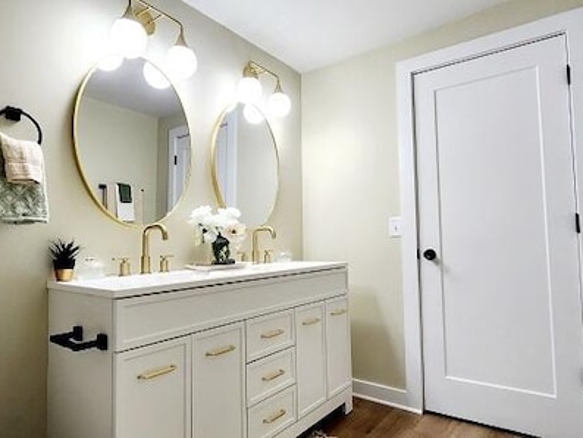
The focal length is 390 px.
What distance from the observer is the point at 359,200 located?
8.76 ft

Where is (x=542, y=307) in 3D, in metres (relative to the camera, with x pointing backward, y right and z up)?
(-2.08, 1.30, -0.46)

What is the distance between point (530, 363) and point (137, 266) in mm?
2077

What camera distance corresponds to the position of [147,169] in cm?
187

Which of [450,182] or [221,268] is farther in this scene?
[450,182]

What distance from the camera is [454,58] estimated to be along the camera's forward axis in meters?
2.35

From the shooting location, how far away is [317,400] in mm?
2036

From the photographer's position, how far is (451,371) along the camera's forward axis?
232cm

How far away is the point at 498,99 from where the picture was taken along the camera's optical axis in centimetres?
222

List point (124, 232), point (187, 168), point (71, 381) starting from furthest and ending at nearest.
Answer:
point (187, 168) > point (124, 232) > point (71, 381)

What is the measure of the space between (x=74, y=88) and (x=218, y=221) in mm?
868

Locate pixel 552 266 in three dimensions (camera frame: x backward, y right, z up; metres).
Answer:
(-2.05, 1.34, -0.24)

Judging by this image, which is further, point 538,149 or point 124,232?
point 538,149

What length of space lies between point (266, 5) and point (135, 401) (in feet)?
6.66

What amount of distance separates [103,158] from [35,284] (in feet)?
1.96

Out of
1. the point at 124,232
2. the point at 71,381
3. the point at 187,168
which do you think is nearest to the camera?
the point at 71,381

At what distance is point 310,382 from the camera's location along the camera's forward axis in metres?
2.00

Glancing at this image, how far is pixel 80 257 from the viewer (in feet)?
5.18

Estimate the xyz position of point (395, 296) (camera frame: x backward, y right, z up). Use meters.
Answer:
(-2.50, 0.66, -0.49)

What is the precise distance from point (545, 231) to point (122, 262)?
2.11m

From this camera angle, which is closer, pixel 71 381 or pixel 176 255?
pixel 71 381

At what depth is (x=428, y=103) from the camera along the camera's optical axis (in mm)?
2436

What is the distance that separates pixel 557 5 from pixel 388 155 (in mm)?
1132
